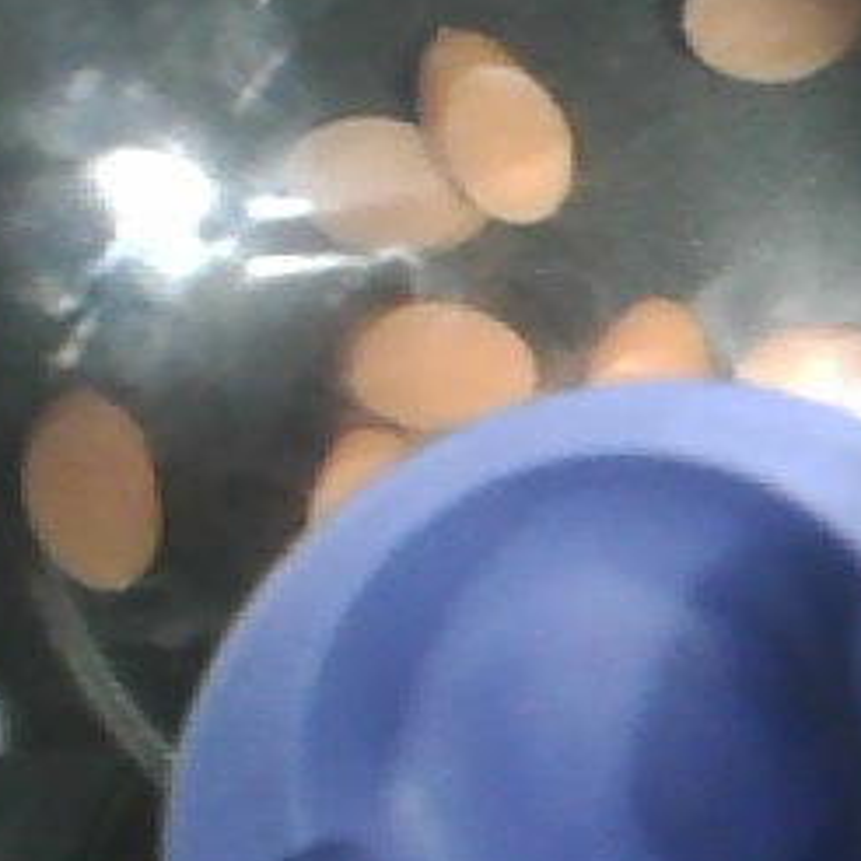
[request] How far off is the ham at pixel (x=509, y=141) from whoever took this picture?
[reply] Close to 0.226 meters.
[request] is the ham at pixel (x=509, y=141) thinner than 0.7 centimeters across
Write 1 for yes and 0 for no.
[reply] 0
